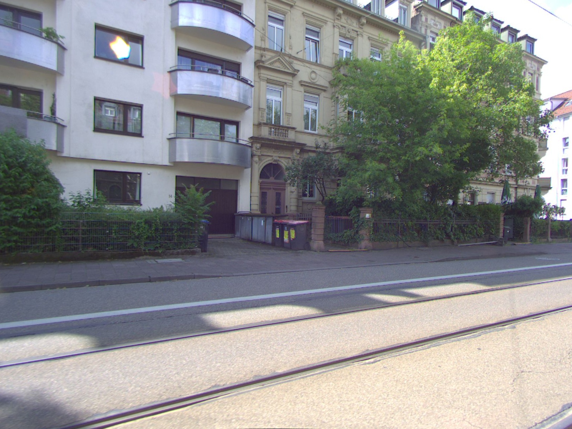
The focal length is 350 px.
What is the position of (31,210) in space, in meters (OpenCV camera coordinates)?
(-6.40, -0.09, 8.74)

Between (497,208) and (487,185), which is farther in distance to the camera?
(487,185)

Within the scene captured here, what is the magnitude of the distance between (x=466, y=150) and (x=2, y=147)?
58.3 feet

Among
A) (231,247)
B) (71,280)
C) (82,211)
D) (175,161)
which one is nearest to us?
(71,280)

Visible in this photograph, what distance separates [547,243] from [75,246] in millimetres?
23144

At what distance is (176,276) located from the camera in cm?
806

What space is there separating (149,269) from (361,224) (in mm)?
9005

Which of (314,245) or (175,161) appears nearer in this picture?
(314,245)

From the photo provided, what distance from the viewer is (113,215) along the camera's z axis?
10.1 meters

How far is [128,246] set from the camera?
1037 cm

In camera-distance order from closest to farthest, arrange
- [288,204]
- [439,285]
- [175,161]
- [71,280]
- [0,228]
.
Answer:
[71,280] < [439,285] < [0,228] < [175,161] < [288,204]

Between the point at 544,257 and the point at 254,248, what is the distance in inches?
439

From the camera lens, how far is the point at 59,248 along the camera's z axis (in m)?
9.26

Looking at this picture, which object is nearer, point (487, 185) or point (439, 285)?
point (439, 285)

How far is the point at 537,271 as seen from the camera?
9989mm

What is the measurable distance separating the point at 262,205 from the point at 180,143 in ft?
25.6

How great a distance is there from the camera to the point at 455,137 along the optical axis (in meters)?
16.8

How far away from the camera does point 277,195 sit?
65.5ft

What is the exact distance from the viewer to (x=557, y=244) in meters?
20.1

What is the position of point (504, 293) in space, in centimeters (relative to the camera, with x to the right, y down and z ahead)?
(426, 148, 693)

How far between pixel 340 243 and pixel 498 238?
929 centimetres

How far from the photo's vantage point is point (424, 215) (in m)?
16.7

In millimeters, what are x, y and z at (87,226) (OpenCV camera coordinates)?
(-5521, 332, 9664)
